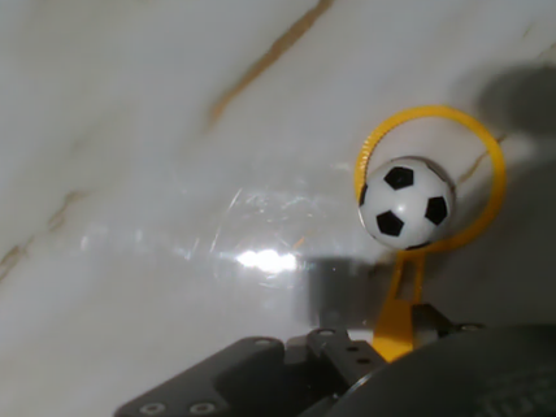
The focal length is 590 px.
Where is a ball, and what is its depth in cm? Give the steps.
Location: (407, 198)
Edge pixels: (359, 203), (452, 203)
Apparent size = 452 − 359 = 93 px
Real size ≈ 3.4 cm
Distance = focal length × real size / apparent size = 590 × 3.4 / 93 = 21.6 cm
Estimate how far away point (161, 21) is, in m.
0.264
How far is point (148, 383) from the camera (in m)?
0.263
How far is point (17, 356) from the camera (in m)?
0.274
